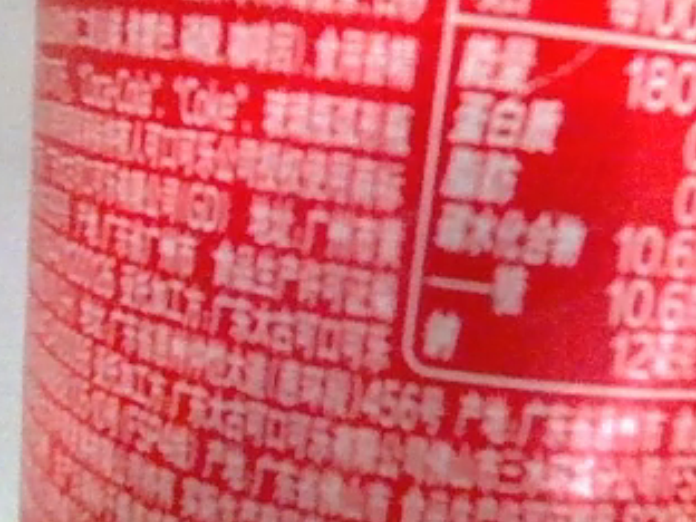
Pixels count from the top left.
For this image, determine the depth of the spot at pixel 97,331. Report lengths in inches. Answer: ~2.3in
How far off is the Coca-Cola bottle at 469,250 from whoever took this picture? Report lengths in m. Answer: ~0.048m
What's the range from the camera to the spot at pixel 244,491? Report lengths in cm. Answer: ~5.3cm
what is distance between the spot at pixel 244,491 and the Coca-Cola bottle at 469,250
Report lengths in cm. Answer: ~2.0cm
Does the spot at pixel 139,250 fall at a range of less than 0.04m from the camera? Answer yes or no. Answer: no
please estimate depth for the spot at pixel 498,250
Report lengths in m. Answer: ~0.048m
